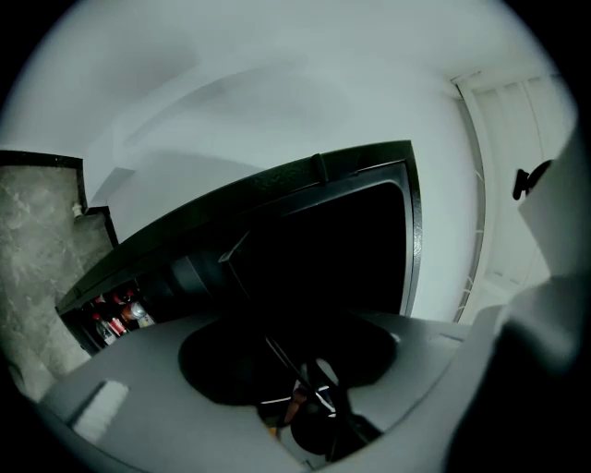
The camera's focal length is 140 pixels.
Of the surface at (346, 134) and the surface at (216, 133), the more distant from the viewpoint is the surface at (346, 134).
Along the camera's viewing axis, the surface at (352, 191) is 5 inches out.
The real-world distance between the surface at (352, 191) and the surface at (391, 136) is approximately 26 inches.
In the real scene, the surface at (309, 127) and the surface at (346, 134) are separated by 6 inches, point to point.
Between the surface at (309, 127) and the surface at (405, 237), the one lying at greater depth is the surface at (309, 127).
